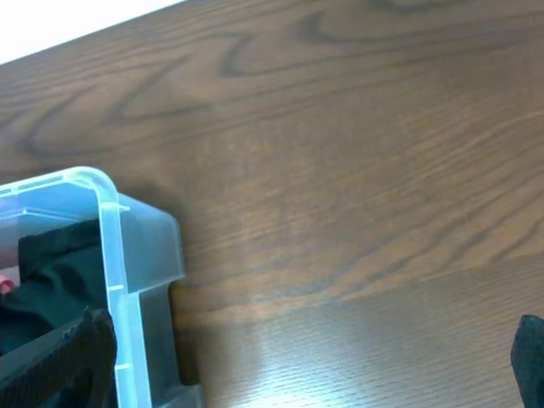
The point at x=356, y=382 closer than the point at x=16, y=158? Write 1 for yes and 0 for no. 1
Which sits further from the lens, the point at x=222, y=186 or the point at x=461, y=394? the point at x=222, y=186
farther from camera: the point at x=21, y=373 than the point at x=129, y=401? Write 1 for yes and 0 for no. 0
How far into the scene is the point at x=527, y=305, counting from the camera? 329 mm
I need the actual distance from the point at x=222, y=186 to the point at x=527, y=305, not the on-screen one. 302 mm
